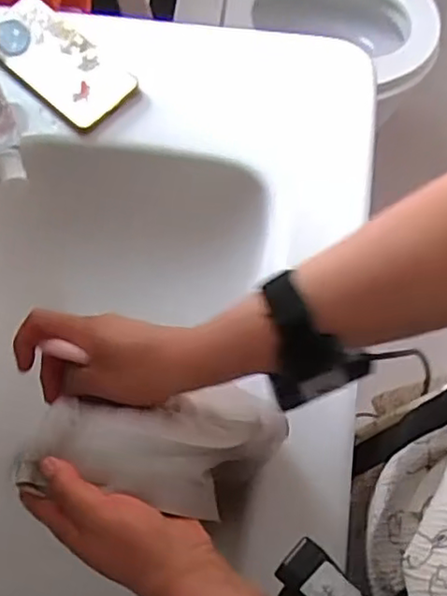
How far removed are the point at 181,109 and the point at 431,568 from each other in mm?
482

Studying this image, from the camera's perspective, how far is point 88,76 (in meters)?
0.62

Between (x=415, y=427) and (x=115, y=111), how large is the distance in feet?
1.29

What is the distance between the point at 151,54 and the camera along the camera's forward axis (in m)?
0.63

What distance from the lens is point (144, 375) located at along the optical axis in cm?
39.8

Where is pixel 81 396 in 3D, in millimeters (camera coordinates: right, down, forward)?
(-99, 69, 410)

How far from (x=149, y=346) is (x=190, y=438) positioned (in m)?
0.07

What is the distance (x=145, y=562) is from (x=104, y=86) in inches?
18.02

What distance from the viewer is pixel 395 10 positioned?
4.378 ft

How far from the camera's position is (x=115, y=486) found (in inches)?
14.20

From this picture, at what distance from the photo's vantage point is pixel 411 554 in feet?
0.96

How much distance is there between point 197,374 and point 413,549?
16.5cm

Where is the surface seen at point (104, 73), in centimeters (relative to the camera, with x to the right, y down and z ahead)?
(-12.0, -21.1, 62.1)

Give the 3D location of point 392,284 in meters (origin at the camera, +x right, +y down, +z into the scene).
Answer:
(0.090, -0.004, 0.364)

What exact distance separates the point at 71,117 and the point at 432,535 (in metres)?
0.48

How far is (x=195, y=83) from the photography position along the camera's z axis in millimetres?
645

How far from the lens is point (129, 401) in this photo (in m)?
0.40

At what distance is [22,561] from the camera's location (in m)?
0.56
